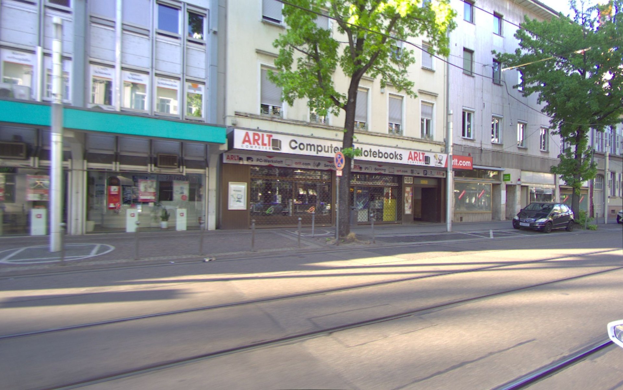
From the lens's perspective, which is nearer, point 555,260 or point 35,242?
point 555,260

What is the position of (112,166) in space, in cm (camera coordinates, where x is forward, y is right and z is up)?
(1191, -750, 109)

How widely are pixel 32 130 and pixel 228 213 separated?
691cm

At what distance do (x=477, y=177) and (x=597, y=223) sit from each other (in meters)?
9.03

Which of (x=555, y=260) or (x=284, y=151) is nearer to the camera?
(x=555, y=260)

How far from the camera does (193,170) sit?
1351 centimetres

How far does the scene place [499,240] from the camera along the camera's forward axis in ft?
41.9

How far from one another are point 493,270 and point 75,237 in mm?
13134

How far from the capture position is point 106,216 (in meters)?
14.0

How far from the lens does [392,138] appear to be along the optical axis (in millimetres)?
18547

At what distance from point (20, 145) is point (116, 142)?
111 inches

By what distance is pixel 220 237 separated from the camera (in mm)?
12356

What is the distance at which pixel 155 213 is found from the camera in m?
14.7

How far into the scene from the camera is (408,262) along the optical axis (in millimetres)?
8115

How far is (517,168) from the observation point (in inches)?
979

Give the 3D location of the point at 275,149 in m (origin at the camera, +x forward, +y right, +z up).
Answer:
(12.92, -1.54, 1.84)

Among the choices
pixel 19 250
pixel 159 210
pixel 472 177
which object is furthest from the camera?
pixel 472 177

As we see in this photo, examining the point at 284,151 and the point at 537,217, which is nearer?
the point at 284,151

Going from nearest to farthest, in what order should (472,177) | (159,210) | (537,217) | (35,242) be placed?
(35,242), (159,210), (537,217), (472,177)

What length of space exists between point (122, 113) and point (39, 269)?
7058 millimetres

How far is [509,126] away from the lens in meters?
24.4

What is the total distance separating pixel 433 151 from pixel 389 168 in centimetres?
396

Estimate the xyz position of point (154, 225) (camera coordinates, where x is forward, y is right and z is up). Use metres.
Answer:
(14.65, -7.30, -1.23)
